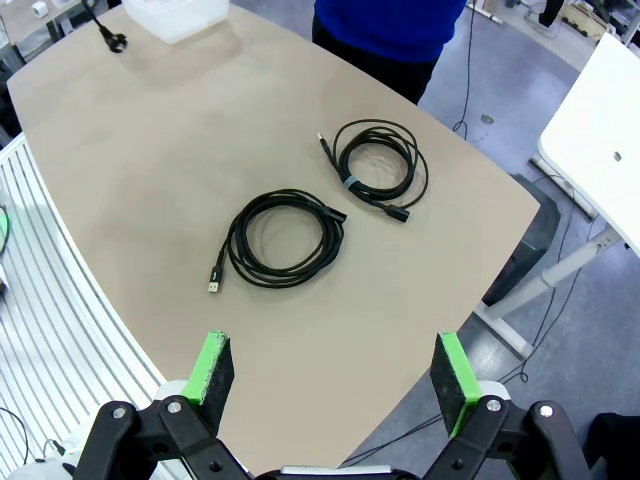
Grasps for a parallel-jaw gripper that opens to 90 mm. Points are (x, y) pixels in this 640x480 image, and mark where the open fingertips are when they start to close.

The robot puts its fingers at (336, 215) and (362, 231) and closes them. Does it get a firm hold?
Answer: No

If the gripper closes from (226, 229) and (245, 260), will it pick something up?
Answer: No

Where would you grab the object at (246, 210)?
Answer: [[216, 246], [255, 242]]

